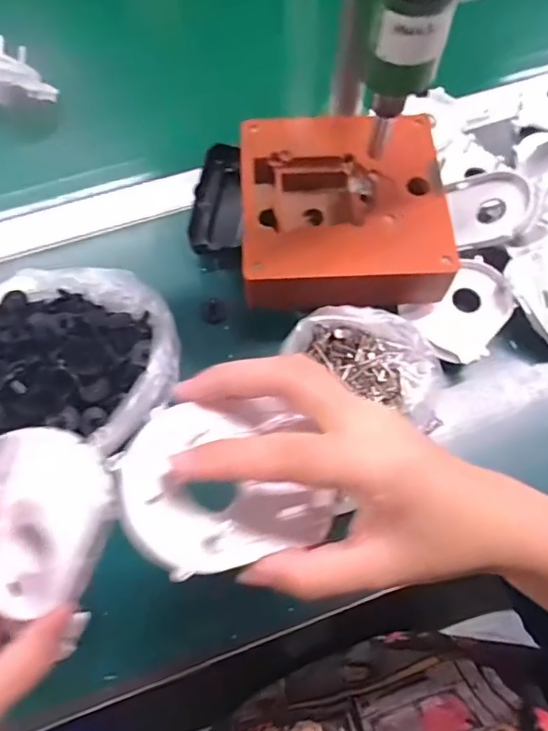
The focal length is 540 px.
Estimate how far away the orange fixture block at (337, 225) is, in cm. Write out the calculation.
Opposite edges: (242, 215), (450, 215)
Actual size ~ 16.3 cm
Size in pixels = 450 - 242 = 208 px
Depth = focal length * actual size / size in pixels = 540 * 16.3 / 208 = 42.3 cm
